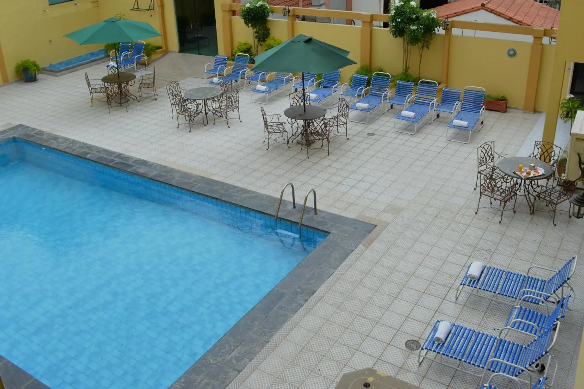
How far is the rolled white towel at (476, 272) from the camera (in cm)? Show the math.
Opposite edges: (479, 261), (470, 280)
True span ≈ 30.7 cm
Span in the image = √((479 - 470)² + (280 - 261)²) = 21 px
Focal length ≈ 570 px
Distance = focal length × true span / span in the image = 570 × 30.7 / 21 = 833.3 cm
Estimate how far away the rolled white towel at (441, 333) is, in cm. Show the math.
Opposite edges: (447, 321), (438, 344)
True span ≈ 31.2 cm
Span in the image = √((447 - 438)² + (344 - 321)²) = 25 px
Distance = focal length × true span / span in the image = 570 × 31.2 / 25 = 711.4 cm
